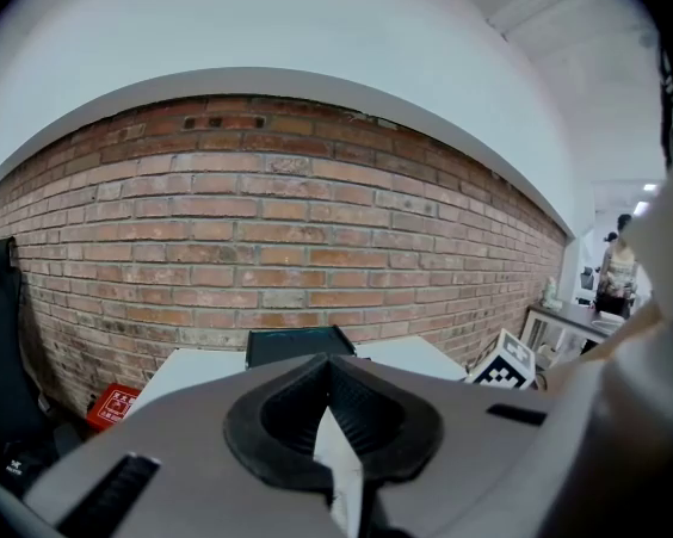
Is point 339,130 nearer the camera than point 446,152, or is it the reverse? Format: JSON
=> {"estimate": "point 339,130"}
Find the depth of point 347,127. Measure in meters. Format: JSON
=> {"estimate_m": 0.431}
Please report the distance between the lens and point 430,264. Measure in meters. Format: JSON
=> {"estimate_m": 0.587}
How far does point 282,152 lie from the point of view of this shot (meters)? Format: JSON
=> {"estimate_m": 0.401}
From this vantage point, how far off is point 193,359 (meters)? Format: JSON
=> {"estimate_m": 0.379}
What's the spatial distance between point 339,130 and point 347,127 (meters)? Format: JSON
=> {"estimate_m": 0.030}
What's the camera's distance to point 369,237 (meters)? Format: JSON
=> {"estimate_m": 0.506}
